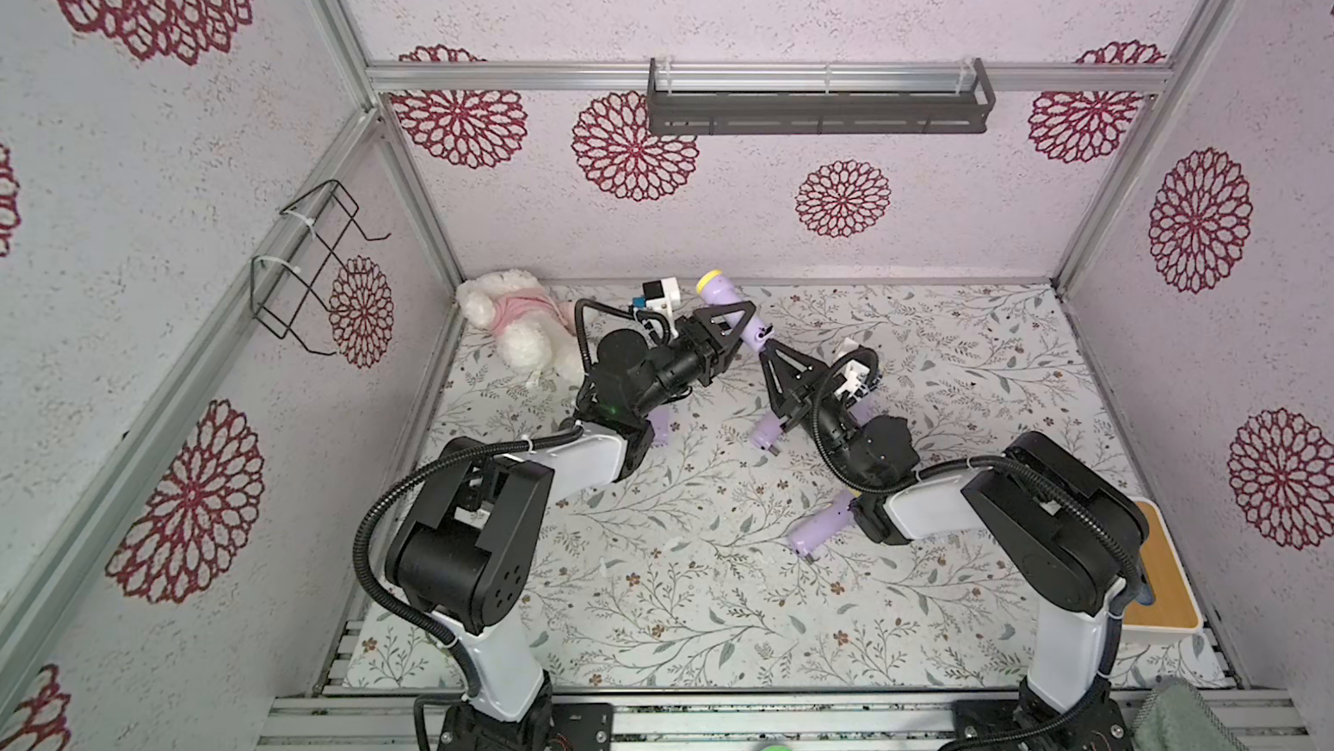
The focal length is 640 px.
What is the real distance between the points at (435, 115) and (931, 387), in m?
0.91
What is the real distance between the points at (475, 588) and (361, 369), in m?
0.63
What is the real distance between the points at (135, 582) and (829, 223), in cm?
104.2
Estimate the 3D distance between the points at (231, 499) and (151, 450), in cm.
16.7
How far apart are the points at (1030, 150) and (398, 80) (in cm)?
99.5
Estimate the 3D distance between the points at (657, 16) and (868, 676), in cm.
91.7
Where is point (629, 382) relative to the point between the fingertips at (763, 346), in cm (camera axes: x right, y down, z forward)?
-15.2, 3.9, -12.0
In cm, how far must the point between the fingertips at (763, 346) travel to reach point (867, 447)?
19.8
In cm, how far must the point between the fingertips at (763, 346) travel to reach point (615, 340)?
20.3
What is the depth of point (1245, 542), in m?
0.85
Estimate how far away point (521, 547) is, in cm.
50.2
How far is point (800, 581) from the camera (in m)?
0.87
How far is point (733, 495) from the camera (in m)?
0.95
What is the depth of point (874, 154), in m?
1.07
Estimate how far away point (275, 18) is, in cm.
77.8
